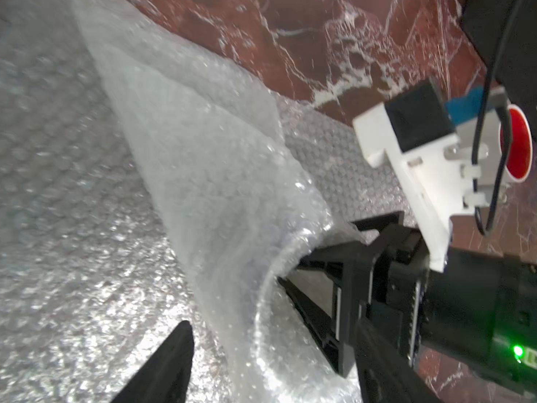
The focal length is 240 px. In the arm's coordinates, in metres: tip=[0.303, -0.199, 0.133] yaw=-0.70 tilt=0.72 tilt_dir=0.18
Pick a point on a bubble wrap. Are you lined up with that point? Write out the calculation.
Bubble wrap: at (59, 295)
Spot straight below the gripper: (202, 266)
Error right in the image ≈ -0.089 m
Error up in the image ≈ -0.009 m
Image right, in the arm's axes = (cos(yaw), sin(yaw)) = (cos(-0.70), sin(-0.70)) = (0.765, -0.644)
Image up, in the arm's axes = (-sin(yaw), cos(yaw)) = (0.644, 0.765)
Move = error right * image right + error up * image up = -0.089 * (0.765, -0.644) + (-0.009) * (0.644, 0.765) = (-0.074, 0.050) m
Target = tip + move = (0.303, -0.199) + (-0.074, 0.050) = (0.229, -0.149) m
Distance to move = sqrt((-0.074)^2 + 0.050^2) = 0.089 m
Lined up (within 0.02 m)? 0.089 >= 0.02, so no
